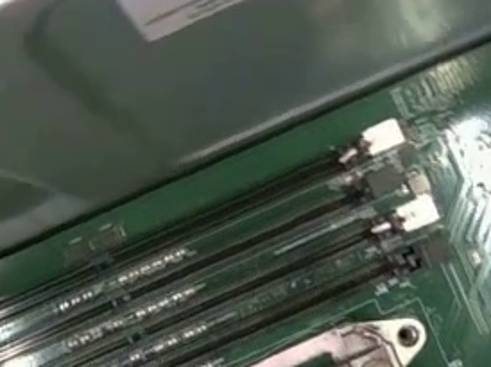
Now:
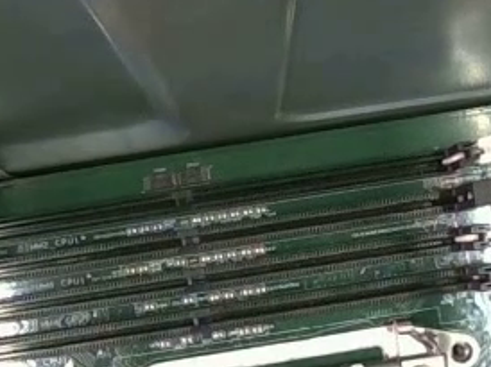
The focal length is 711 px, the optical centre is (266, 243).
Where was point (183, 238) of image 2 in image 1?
[113, 300]
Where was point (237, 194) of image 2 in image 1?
[154, 243]
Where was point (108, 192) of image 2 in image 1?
[32, 274]
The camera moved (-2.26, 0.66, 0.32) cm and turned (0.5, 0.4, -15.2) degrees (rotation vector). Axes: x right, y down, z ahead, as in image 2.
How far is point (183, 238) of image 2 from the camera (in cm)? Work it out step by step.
In image 1: (113, 300)
Lens distortion: small
Without the rotation = (113, 300) rotated by (-0.5, -0.4, 15.2) degrees = (97, 263)
Shift in x = 97 - 183 = -86 px
Pixels from centre = 97 - 266 = -169 px
Depth = (focal length * move right - pixels from centre * move ahead) / shift = (711 * (-2.26) - (-169) * 0.32) / (-86) = (-1606.86 - (-54.08)) / (-86) = -1552.78 / (-86) = 18.1 cm
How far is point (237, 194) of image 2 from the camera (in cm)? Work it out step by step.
In image 1: (154, 243)
Lens distortion: small
Without the rotation = (154, 243) rotated by (-0.5, -0.4, 15.2) degrees = (152, 219)
Shift in x = 152 - 237 = -85 px
Pixels from centre = 152 - 266 = -114 px
Depth = (focal length * move right - pixels from centre * move ahead) / shift = (711 * (-2.26) - (-114) * 0.32) / (-85) = (-1606.86 - (-36.48)) / (-85) = -1570.38 / (-85) = 18.5 cm
